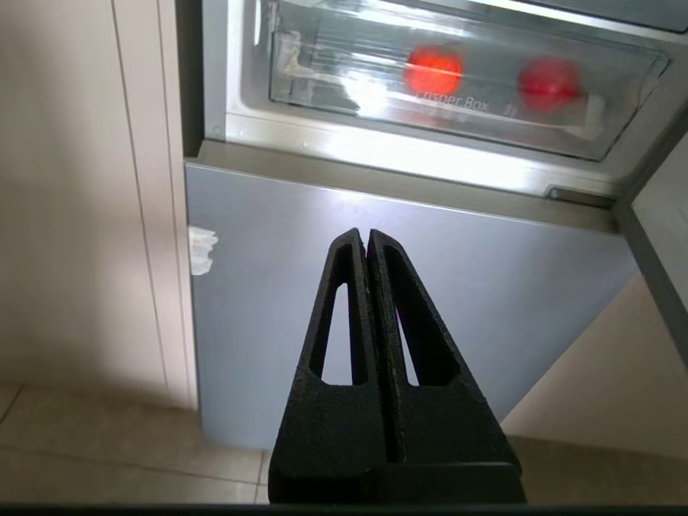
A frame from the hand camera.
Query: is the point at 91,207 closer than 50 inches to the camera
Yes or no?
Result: yes
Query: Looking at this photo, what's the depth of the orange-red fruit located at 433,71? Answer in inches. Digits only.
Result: 22.6
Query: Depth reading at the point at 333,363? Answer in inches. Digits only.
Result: 31.8
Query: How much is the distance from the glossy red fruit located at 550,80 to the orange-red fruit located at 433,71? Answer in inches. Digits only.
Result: 5.6
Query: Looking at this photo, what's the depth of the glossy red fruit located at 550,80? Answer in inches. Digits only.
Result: 22.7
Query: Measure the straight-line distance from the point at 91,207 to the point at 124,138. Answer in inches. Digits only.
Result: 6.1
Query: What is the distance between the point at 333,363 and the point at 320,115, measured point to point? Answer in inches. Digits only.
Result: 16.6
